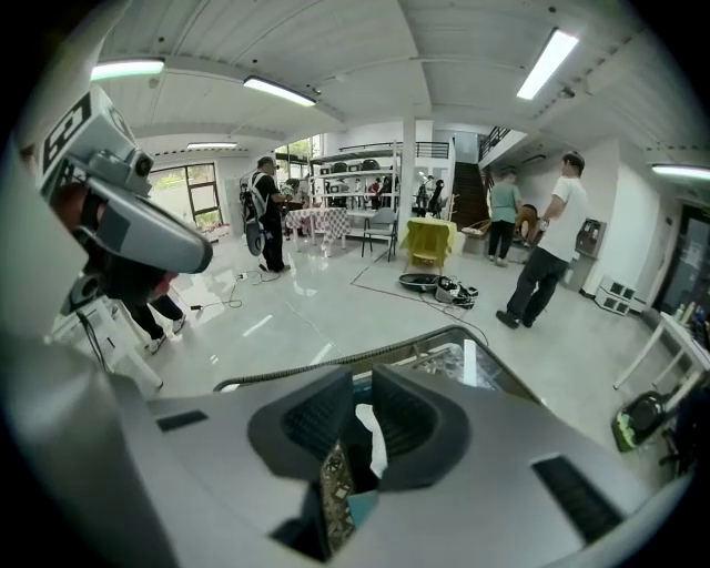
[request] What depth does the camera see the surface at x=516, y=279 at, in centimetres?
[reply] 206.7 centimetres.
